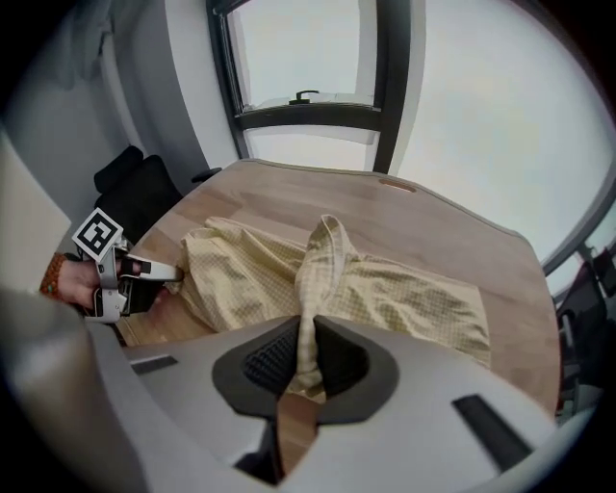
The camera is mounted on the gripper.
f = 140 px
### For this image, is the surface at [387, 242] less than 47 centimeters away from the camera? Write 1 for yes and 0 for no.
1

### Kindly provide the distance between the surface at [308, 230] and the surface at [382, 151]. Use cm.
57.7 centimeters

### Distance between the surface at [356, 226] and the surface at [357, 206] please
Use cm.
7.1 centimeters

### When you look at this picture and think about how far things are from the camera, which would you say is nearer, the surface at [308, 230] or the surface at [382, 151]?
the surface at [308, 230]

